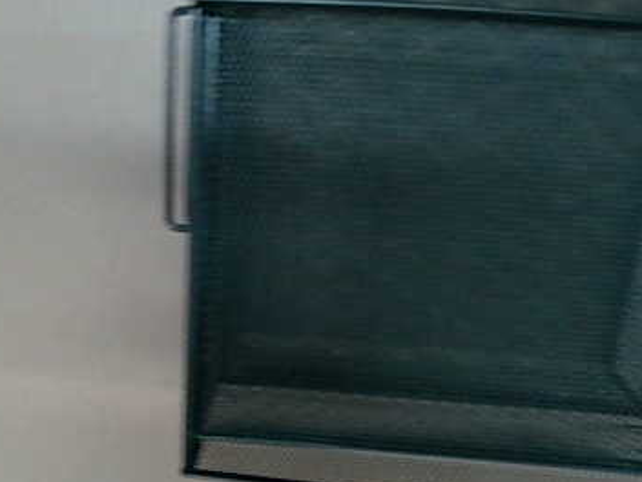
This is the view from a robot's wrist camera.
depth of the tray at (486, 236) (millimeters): 437
